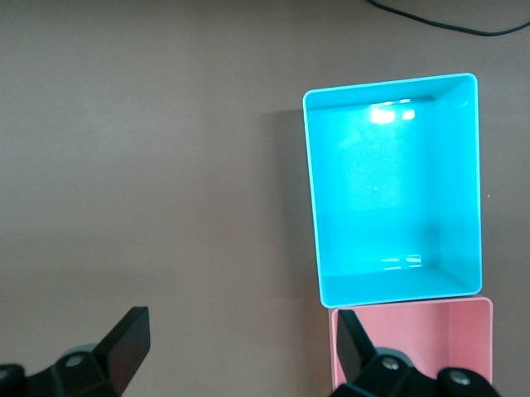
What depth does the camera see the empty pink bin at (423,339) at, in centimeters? Approximately 58.2 centimeters.
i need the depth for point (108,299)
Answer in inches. Point (108,299) sits about 23.1 inches away.
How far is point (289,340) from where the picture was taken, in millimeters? It's 589 millimeters away.
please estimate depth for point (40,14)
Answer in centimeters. 53.8 centimeters.
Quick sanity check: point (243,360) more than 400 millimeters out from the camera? yes
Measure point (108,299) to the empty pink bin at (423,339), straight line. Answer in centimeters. They're about 58.3 centimeters apart.
